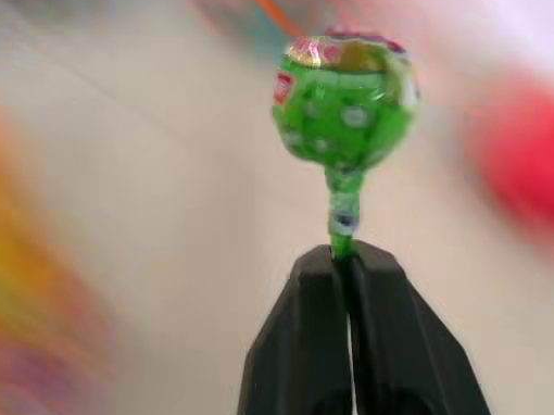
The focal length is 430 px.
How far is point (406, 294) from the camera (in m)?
0.072
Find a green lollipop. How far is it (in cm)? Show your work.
Pixel: (345, 102)
Edge pixels: (274, 99), (385, 157)
Size in the image = √((385 - 274)² + (157 - 99)²) = 125 px
Real size ≈ 2.5 cm
Depth = focal length · real size / size in the image = 430 · 2.5 / 125 = 8.6 cm
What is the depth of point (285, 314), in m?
0.067
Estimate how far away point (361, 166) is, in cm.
8.4
